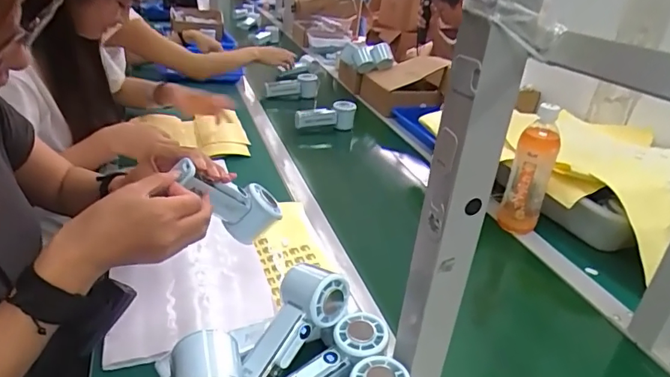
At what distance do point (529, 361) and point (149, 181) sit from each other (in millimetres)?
922

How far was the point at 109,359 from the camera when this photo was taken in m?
0.51

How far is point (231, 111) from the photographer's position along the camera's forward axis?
1140 millimetres

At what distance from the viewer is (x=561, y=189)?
0.80m

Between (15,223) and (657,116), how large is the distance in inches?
44.38

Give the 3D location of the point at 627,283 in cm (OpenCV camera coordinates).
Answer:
(49.2, 16.0, 80.4)

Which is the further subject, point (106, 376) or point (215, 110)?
point (215, 110)

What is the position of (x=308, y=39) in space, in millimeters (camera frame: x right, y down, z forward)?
(-113, -627, 2014)

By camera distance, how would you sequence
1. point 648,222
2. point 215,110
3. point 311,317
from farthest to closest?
point 215,110
point 648,222
point 311,317

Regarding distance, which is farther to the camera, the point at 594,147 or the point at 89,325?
the point at 594,147

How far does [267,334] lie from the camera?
0.50m

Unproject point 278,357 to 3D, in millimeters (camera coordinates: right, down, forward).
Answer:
(-57, 170, 481)

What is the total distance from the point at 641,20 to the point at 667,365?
25.45 inches

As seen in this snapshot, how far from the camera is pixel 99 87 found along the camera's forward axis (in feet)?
3.11

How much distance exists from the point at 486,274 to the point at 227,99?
0.68 meters

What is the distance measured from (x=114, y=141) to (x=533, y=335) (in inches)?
36.32

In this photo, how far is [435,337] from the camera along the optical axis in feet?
1.50

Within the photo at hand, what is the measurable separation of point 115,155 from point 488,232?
0.72 m

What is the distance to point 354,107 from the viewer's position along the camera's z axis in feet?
4.08

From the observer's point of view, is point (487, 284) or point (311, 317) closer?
point (311, 317)

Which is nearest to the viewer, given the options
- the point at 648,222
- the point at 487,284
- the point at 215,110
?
the point at 648,222

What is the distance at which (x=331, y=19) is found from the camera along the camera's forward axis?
2.36 m

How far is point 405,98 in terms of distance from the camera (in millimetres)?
1350
